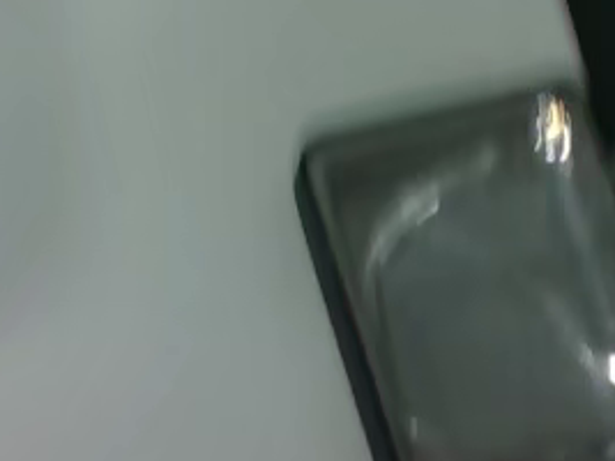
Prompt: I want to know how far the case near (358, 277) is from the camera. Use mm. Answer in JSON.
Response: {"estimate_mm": 270}

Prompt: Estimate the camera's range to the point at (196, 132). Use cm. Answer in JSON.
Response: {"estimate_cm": 28}

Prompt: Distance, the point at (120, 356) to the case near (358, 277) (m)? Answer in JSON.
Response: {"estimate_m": 0.05}

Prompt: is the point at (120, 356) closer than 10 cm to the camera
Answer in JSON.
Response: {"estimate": false}

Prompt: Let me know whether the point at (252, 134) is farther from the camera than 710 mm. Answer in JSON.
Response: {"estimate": false}

